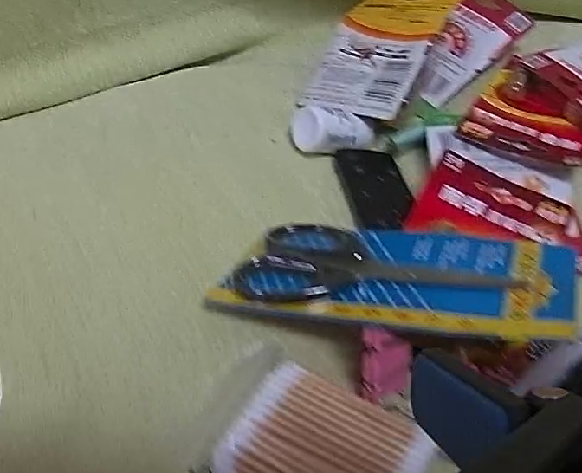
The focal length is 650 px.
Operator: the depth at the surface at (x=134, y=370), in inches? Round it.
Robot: It's roughly 10 inches from the lens.
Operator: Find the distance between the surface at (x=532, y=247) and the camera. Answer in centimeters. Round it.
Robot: Depth: 27 centimeters.
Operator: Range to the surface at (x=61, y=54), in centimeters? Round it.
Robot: Looks like 38 centimeters.
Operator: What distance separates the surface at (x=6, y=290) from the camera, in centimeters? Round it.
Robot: The depth is 29 centimeters.
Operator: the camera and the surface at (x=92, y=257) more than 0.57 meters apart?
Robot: nope
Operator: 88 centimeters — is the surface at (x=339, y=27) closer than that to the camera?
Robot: yep
